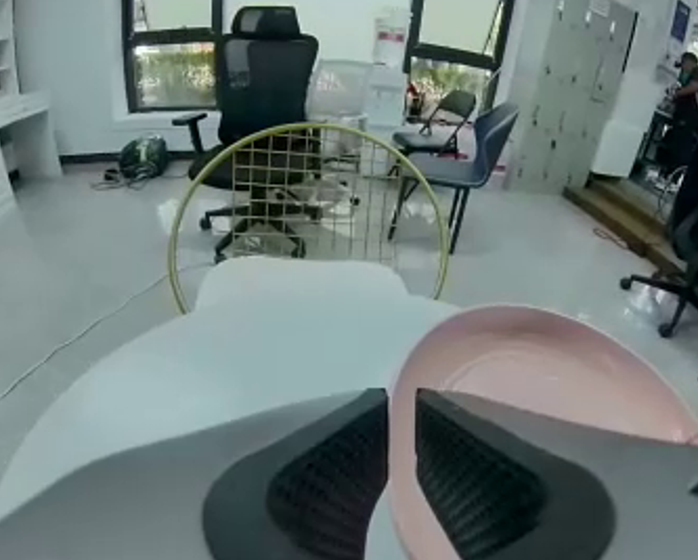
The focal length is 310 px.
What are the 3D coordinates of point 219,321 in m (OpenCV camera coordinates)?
(-0.120, 0.040, 0.292)

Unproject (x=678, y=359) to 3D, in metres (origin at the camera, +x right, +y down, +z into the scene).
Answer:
(1.465, 0.431, 0.994)

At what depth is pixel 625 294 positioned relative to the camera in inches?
53.93

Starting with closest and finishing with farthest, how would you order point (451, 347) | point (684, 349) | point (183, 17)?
point (451, 347) → point (684, 349) → point (183, 17)

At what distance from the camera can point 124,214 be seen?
1775 millimetres

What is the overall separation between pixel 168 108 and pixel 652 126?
509.5 cm

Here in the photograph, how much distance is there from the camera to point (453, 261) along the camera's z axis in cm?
156.7

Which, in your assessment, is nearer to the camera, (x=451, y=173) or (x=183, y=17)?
(x=451, y=173)

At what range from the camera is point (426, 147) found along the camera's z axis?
195.3cm

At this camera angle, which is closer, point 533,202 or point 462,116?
point 462,116

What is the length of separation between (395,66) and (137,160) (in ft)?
6.759

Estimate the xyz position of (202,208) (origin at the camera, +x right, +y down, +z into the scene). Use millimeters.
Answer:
(-907, -415, 1861)

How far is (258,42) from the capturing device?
129.6 centimetres

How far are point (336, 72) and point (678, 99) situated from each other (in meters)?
3.848

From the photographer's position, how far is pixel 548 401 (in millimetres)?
231

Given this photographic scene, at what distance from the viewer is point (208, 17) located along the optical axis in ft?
6.844

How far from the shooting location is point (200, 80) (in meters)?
2.416

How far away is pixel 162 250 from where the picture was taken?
1.514 m

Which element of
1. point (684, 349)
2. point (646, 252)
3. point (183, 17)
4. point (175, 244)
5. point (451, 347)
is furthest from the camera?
point (183, 17)

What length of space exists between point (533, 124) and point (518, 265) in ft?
4.585

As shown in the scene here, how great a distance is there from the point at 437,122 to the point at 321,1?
1435mm

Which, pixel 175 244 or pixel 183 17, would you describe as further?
pixel 183 17

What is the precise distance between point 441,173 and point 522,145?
1362 millimetres
